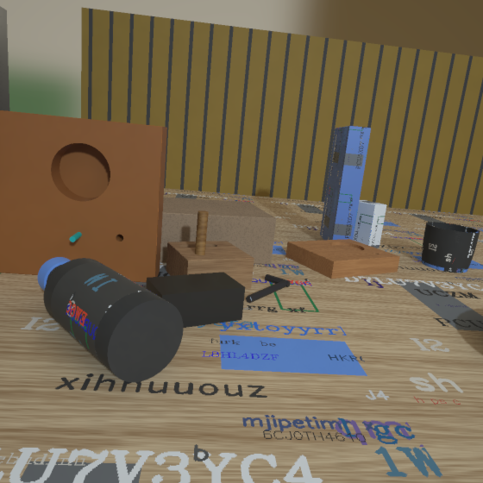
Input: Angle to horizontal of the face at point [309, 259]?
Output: approximately 90 degrees
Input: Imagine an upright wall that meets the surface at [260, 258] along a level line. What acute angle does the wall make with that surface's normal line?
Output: approximately 90 degrees
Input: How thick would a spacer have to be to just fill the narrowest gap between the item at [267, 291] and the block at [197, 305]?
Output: approximately 22mm
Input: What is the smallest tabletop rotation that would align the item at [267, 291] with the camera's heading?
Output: approximately 34 degrees
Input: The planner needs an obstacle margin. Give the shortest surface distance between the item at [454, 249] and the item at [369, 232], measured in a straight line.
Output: approximately 66mm
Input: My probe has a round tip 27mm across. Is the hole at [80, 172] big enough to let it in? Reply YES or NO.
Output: YES
